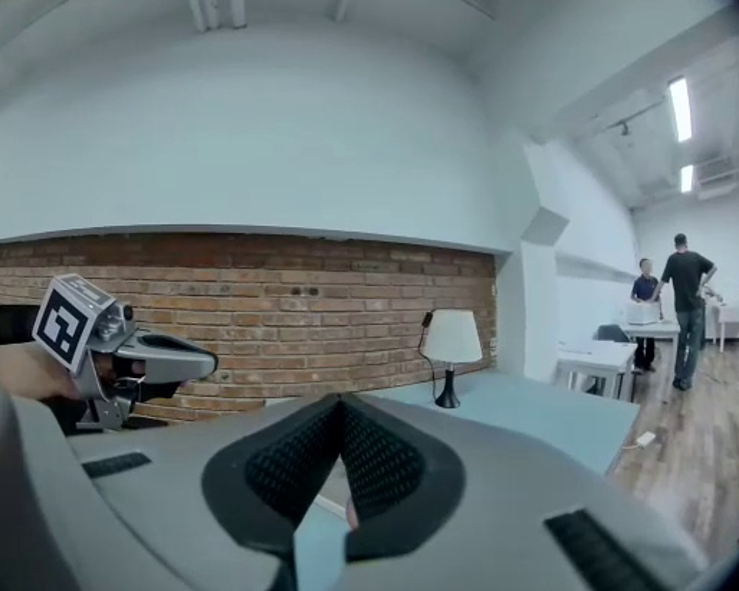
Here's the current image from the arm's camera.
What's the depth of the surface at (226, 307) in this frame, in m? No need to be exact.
Around 0.71 m.

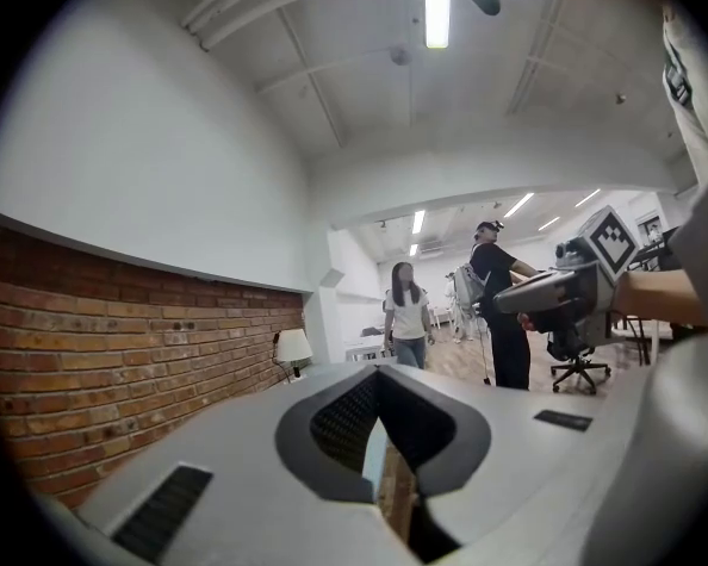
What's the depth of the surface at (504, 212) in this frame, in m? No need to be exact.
Around 3.25 m.

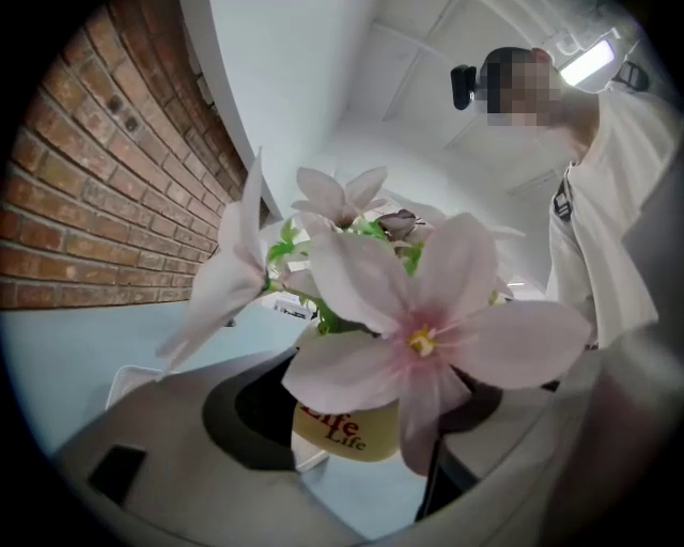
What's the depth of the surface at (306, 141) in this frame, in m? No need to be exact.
Around 0.89 m.

